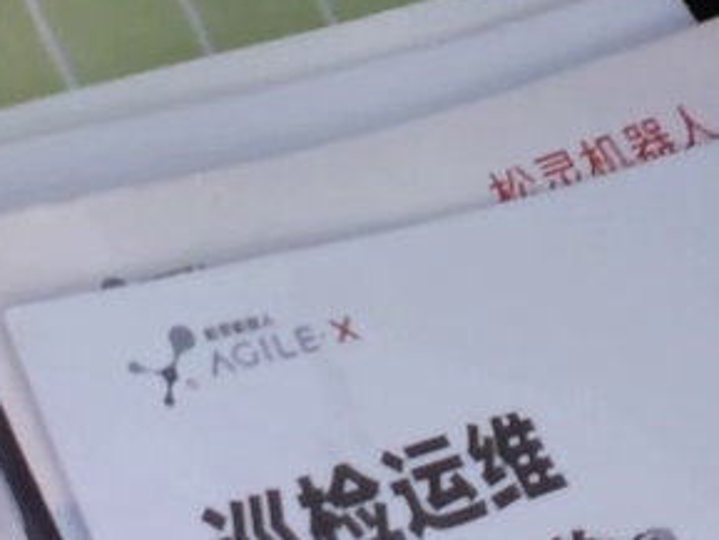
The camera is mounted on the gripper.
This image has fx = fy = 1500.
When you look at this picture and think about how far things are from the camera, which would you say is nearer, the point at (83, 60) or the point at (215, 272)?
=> the point at (215, 272)
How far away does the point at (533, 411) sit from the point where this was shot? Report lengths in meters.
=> approx. 0.297 meters
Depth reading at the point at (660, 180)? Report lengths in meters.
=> approx. 0.342 meters
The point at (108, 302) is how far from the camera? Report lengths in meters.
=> approx. 0.276 meters
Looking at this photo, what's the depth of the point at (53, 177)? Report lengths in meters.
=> approx. 0.302 meters
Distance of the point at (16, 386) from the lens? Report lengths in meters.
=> approx. 0.263 meters
